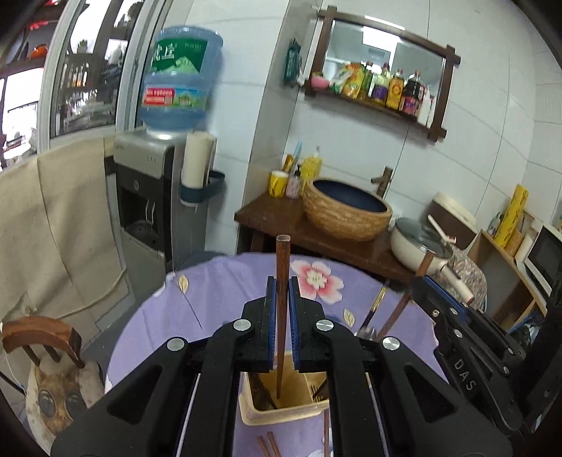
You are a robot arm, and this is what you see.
Work out which of the dark brown wooden chopstick at 282,281 and the surface at 102,203 is closer to the camera.
A: the dark brown wooden chopstick at 282,281
B: the surface at 102,203
A
Work out which of the surface at 426,336 and the surface at 155,191 is closer to the camera.
A: the surface at 155,191
B: the surface at 426,336
B
Work out which of the surface at 318,292 and the surface at 398,233 is closer to the camera.
A: the surface at 398,233
B: the surface at 318,292
B
Work out which of the surface at 329,277 and the surface at 344,310 is closer to the camera.
A: the surface at 329,277
B: the surface at 344,310
B
How far apart, point to point, are the dark brown wooden chopstick at 282,281 and the surface at 329,277?
A: 0.715 m
B: 1.462 m
C: 1.023 m
D: 0.500 m
D
